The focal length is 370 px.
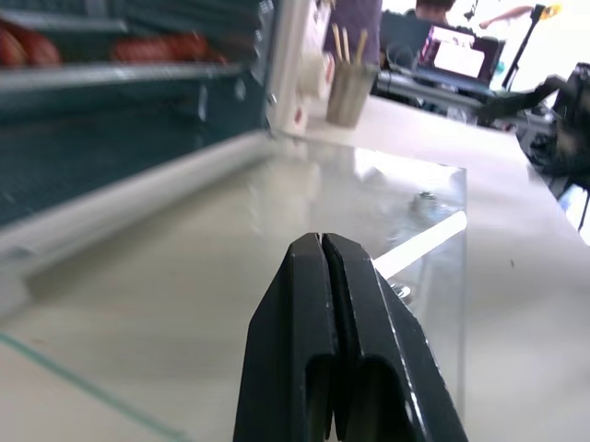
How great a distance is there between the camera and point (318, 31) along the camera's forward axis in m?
0.289

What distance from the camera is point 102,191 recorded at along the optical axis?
0.186 m

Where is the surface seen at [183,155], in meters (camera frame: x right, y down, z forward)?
(-0.086, -0.053, 0.283)

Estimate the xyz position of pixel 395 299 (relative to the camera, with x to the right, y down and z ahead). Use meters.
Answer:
(0.020, 0.015, 0.070)

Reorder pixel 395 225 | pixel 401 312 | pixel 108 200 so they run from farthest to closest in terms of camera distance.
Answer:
1. pixel 395 225
2. pixel 108 200
3. pixel 401 312

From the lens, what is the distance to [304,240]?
0.088 meters

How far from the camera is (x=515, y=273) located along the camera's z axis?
0.262 m

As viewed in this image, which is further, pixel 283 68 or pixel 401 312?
pixel 283 68

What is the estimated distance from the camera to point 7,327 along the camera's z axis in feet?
0.484

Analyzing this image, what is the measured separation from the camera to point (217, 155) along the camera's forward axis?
0.907 feet

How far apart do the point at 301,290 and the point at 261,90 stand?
0.911ft

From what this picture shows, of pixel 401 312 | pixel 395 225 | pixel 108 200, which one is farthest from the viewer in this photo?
pixel 395 225

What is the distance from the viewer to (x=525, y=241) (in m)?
0.307

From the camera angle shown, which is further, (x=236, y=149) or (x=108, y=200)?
(x=236, y=149)

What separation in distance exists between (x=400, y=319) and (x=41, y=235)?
0.157m

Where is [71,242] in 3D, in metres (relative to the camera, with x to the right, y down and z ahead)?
(-0.112, 0.010, 0.180)

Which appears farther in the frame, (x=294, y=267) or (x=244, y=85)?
(x=244, y=85)

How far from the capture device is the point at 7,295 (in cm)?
15.6

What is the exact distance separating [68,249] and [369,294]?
0.173m

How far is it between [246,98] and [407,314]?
292mm

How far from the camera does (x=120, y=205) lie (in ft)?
0.637

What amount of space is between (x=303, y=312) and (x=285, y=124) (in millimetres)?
298

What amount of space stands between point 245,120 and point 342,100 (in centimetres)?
19.8
